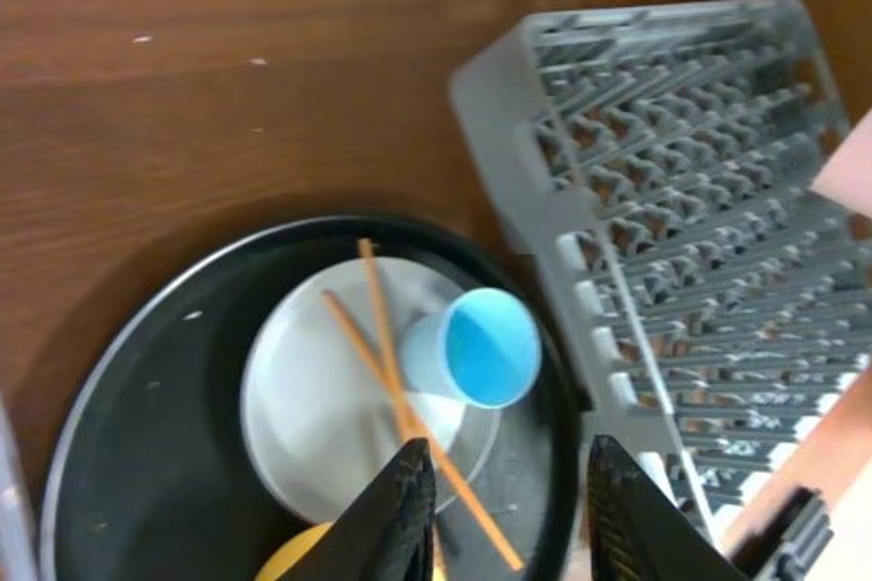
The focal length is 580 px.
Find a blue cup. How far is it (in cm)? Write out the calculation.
Location: (473, 343)
Edge pixels: (409, 328), (540, 361)
Apparent size = sqrt((540 - 409)**2 + (361 - 328)**2) = 135 px
Physical size ~ 9.6 cm
Distance = focal length * physical size / apparent size = 580 * 9.6 / 135 = 41.2 cm
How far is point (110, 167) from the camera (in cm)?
35.1
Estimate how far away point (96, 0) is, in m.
0.36
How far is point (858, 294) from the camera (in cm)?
73.1
